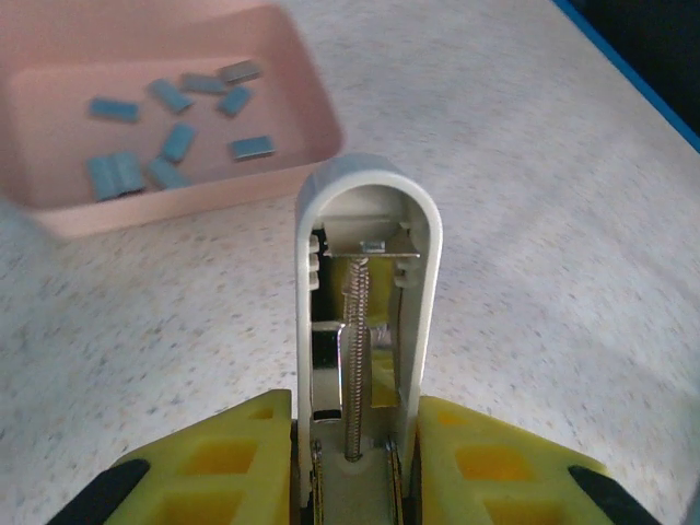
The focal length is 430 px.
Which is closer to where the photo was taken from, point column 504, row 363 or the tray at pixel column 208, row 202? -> The tray at pixel column 208, row 202 is the nearer one.
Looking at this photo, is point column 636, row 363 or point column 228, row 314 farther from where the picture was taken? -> Point column 636, row 363 is further.
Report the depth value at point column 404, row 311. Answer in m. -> 0.074 metres from the camera.
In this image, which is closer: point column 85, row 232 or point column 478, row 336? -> Point column 85, row 232, by the look of it.
